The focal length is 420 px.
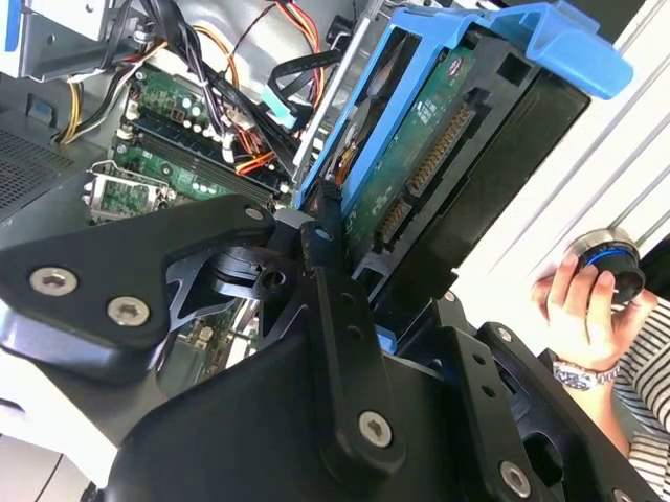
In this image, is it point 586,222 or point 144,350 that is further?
point 586,222

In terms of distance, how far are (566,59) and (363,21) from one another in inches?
5.96

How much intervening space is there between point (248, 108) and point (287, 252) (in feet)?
0.743

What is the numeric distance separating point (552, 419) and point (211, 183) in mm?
359

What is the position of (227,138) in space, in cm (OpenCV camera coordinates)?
(-8.0, -8.4, 31.4)

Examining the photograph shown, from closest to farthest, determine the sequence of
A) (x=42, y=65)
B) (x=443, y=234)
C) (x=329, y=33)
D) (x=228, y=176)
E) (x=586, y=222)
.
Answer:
(x=443, y=234)
(x=42, y=65)
(x=329, y=33)
(x=228, y=176)
(x=586, y=222)

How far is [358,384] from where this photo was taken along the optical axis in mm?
69

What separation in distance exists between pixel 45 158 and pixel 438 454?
0.390 metres

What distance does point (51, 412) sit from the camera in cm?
6.2

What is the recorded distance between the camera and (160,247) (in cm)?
8.3

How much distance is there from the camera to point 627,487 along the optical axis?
80mm

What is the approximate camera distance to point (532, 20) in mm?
93

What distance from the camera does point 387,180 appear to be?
0.401ft

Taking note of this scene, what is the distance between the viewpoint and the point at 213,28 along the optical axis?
34.4 centimetres

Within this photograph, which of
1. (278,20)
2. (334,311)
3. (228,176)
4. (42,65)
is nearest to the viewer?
(334,311)

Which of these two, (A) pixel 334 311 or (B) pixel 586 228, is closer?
(A) pixel 334 311

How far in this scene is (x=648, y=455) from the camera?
2.033 feet

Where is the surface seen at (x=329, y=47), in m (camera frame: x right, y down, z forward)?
(-0.003, -0.165, 0.338)

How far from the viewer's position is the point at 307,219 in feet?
0.431

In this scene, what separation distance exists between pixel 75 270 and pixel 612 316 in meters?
0.514

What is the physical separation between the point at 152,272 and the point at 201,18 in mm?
337

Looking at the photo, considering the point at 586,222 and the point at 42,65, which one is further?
the point at 586,222

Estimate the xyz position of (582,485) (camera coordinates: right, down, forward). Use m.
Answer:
(0.049, 0.047, 0.081)
